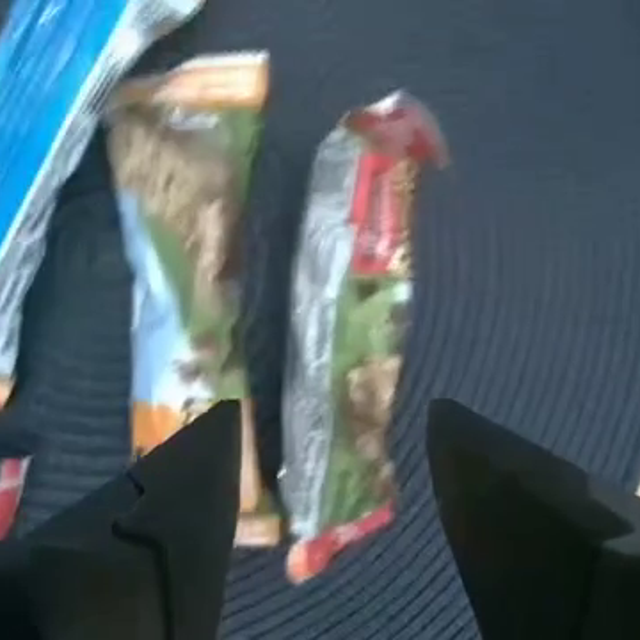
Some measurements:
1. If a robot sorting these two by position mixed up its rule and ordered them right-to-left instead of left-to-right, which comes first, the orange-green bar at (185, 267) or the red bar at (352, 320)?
the red bar
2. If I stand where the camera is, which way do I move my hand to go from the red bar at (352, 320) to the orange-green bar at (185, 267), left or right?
left
